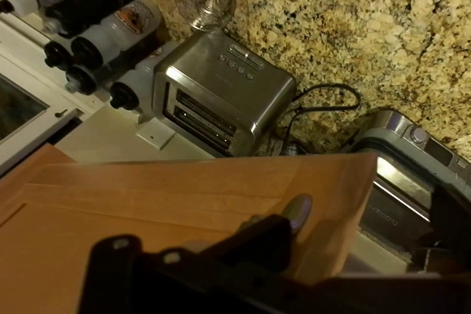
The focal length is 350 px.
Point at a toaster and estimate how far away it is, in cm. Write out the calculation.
Position in the image: (223, 94)
Edge pixels: (163, 59), (272, 127)
Size in pixels = √((272 − 163)² + (127 − 59)²) = 128 px
Physical size ≈ 25.9 cm
Distance from the camera = focal length × physical size / size in pixels = 350 × 25.9 / 128 = 70.8 cm
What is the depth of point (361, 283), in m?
0.10
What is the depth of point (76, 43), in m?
0.72
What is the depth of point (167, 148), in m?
0.87
